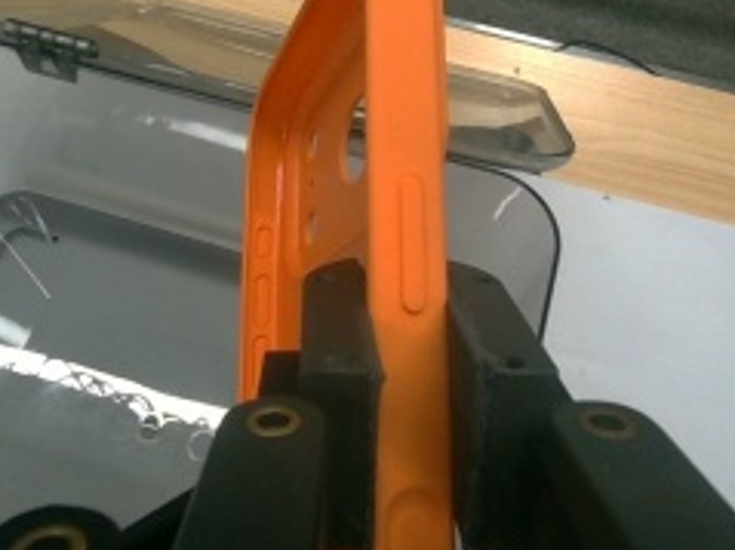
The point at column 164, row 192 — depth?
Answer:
about 29.6 cm
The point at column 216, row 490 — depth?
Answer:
about 5.9 cm
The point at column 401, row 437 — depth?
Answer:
about 8.4 cm
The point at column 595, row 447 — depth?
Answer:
about 6.7 cm
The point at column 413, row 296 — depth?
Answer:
about 9.0 cm
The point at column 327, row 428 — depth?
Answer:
about 7.0 cm
